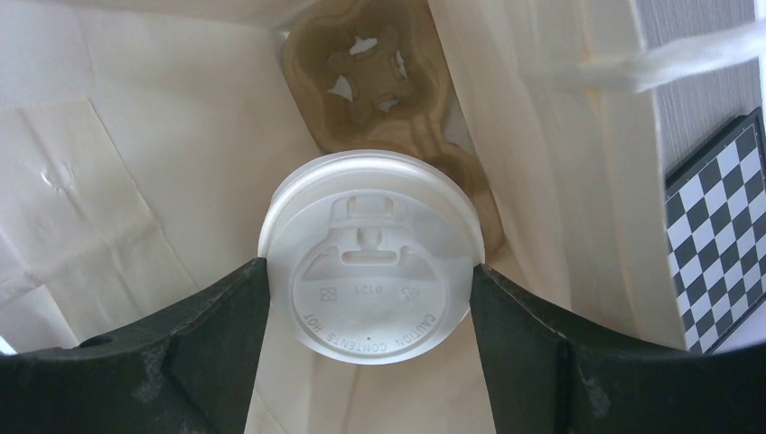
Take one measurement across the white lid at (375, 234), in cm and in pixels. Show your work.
Physical size: about 8.2 cm
Edges: (337, 358), (401, 154)
Size in the image = sqrt((401 - 337)^2 + (358 - 154)^2) = 214 px
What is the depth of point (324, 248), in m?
0.14
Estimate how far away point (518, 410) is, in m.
0.10
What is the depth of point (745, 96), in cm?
50.7
